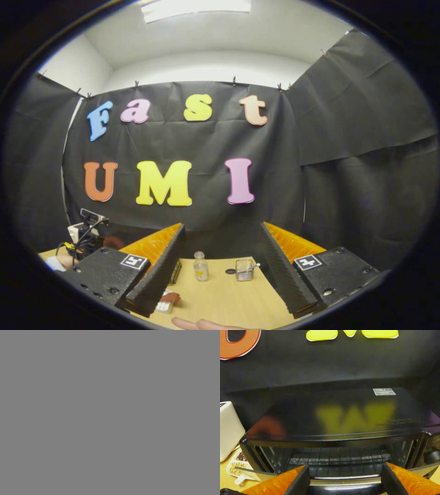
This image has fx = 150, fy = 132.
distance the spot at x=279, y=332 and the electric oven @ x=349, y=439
48.7cm
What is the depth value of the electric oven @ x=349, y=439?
17.9cm
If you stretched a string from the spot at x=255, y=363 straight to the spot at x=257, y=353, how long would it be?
4.0cm
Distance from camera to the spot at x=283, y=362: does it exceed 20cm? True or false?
true
